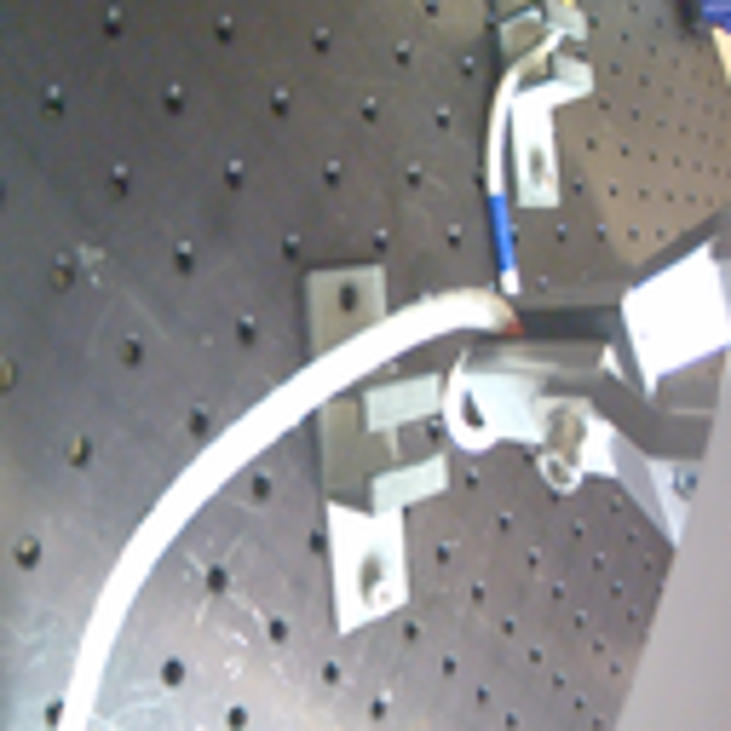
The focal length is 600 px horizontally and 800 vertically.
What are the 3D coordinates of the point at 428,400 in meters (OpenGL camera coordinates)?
(0.019, -0.008, -0.185)

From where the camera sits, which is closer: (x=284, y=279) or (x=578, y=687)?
(x=284, y=279)

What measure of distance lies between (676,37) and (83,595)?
1.373ft

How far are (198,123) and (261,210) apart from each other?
0.028 m

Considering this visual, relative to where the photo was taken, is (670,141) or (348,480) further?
(670,141)

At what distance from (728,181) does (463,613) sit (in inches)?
13.60

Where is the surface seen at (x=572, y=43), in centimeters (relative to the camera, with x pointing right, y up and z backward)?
(10.5, 12.3, -27.9)

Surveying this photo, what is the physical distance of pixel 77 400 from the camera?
0.484 feet

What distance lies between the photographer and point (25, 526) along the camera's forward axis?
0.139 meters

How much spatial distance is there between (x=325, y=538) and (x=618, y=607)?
0.622ft

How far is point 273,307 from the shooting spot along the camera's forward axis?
0.598 feet

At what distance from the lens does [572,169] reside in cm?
27.4

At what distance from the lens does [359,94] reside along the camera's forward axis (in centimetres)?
20.2

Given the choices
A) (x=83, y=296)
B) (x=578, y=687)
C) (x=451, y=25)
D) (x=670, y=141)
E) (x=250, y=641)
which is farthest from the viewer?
(x=670, y=141)

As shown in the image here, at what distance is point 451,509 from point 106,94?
0.160 metres

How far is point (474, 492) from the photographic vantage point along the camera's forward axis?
232 millimetres

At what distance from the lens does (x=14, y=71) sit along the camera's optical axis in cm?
13.7

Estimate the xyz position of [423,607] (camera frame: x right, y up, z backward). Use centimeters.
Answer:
(2.1, -6.7, -21.6)

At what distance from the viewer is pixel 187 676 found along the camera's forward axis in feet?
0.536

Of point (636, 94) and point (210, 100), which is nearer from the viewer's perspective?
point (210, 100)

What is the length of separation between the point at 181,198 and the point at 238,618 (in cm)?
9.5

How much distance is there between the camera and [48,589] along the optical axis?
14.2cm

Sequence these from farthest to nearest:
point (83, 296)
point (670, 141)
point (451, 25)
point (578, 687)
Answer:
point (670, 141), point (578, 687), point (451, 25), point (83, 296)
